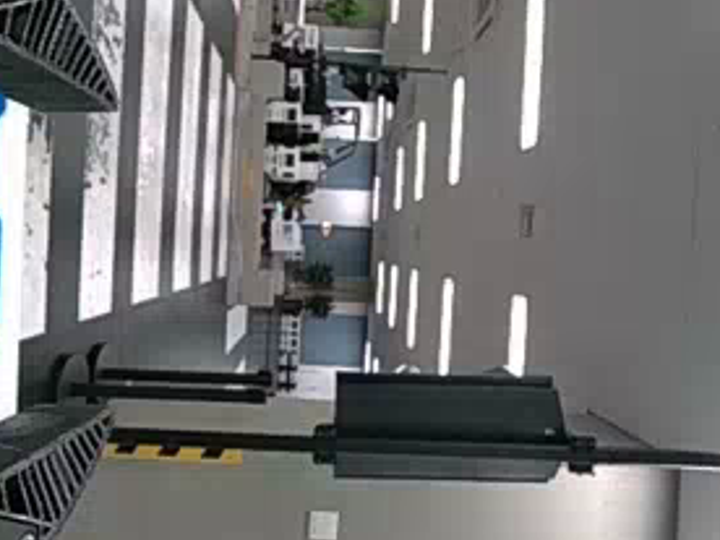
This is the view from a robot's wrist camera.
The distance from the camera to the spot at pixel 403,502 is 234.7 cm.
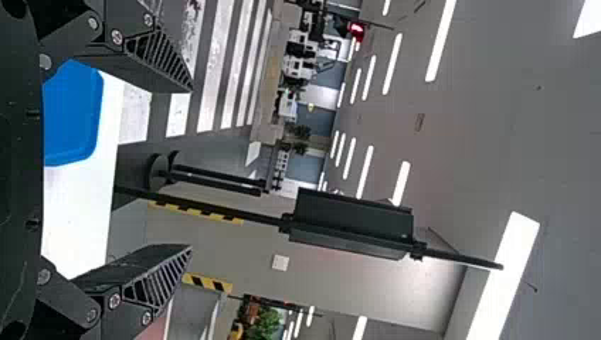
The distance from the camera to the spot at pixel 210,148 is 366.1 cm.
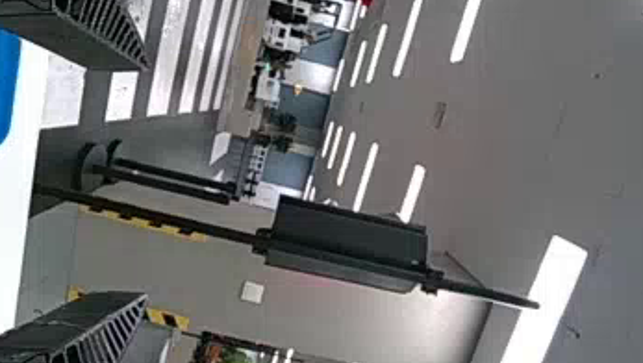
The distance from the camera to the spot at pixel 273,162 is 807.1 cm.
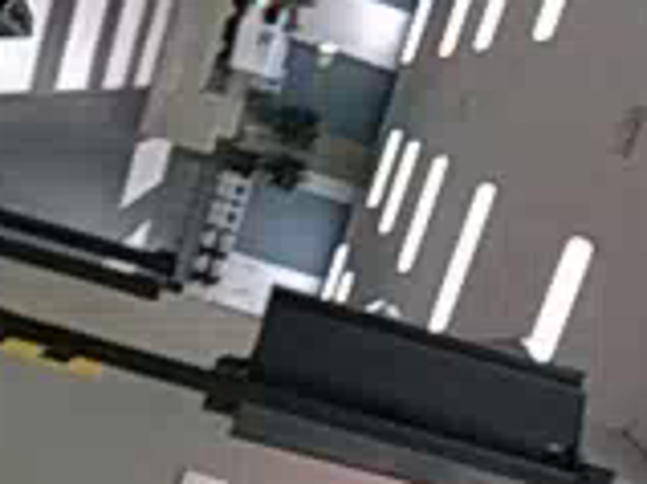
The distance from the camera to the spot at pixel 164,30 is 574.9 cm.
